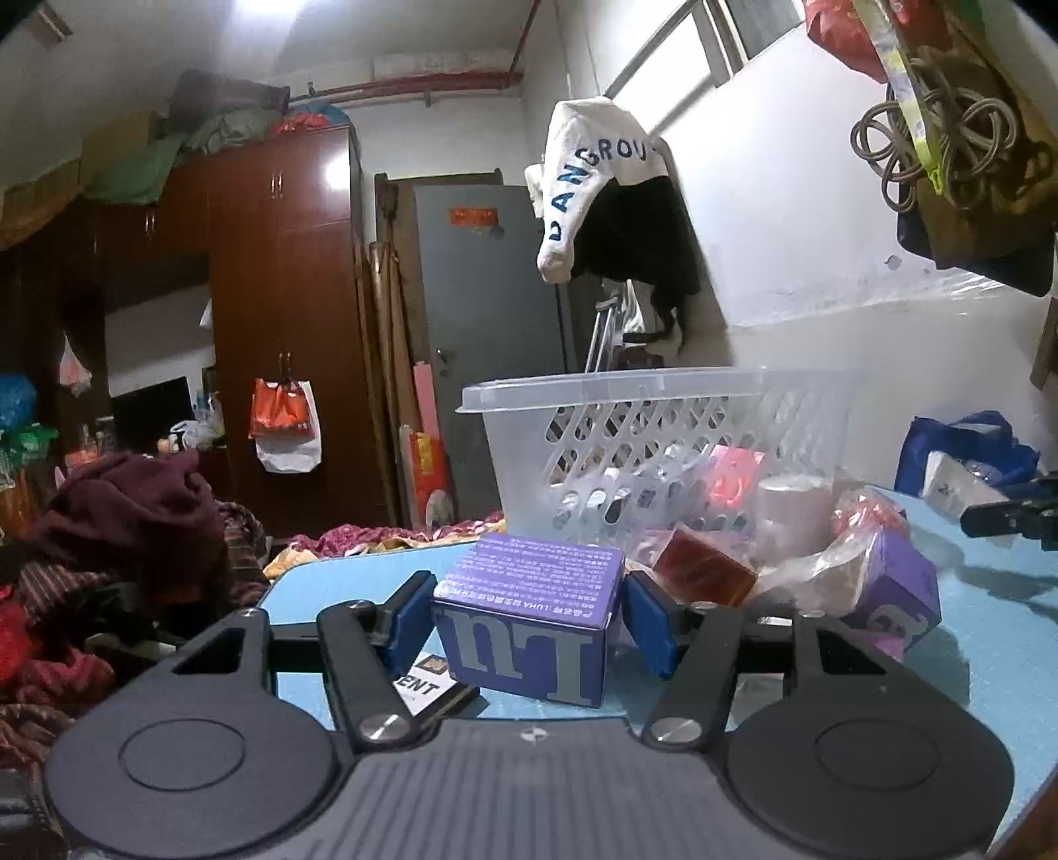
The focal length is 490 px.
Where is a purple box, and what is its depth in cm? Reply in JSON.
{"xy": [523, 613], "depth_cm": 12.5}
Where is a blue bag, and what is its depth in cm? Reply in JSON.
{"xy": [949, 440], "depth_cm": 58.6}
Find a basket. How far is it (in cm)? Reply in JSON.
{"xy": [596, 458], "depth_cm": 28.3}
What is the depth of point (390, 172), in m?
2.556
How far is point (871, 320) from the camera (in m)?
0.752
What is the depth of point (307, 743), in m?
0.053
